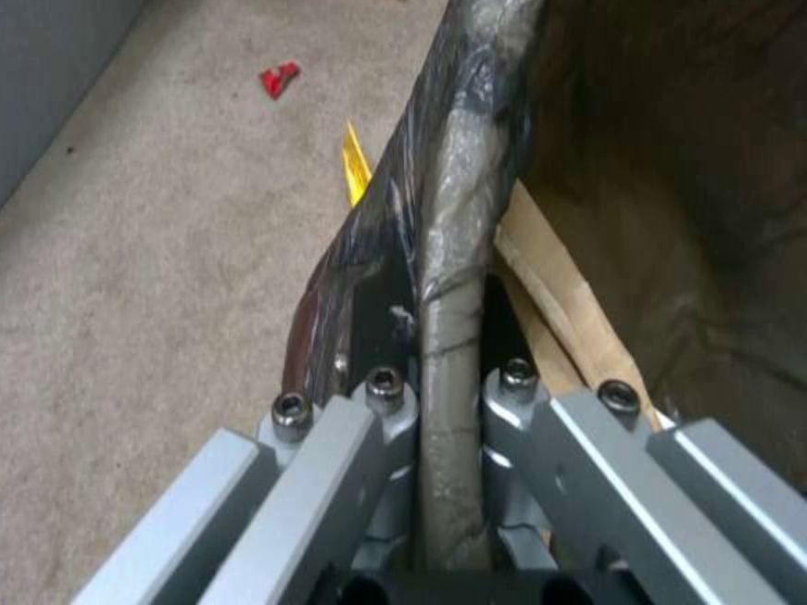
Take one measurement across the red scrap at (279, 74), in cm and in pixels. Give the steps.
Real size: about 6.3 cm
Edges: (265, 89), (292, 62)
Apparent size = sqrt((292 - 265)^2 + (89 - 62)^2) = 38 px
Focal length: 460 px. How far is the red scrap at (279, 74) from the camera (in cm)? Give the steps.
Distance from the camera = focal length * real size / apparent size = 460 * 6.3 / 38 = 76.3 cm
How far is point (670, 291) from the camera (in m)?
0.213
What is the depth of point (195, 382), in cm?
45.7
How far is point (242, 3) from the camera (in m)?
0.859
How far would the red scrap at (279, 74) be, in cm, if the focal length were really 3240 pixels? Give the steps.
Distance from the camera = focal length * real size / apparent size = 3240 * 6.3 / 38 = 537.2 cm
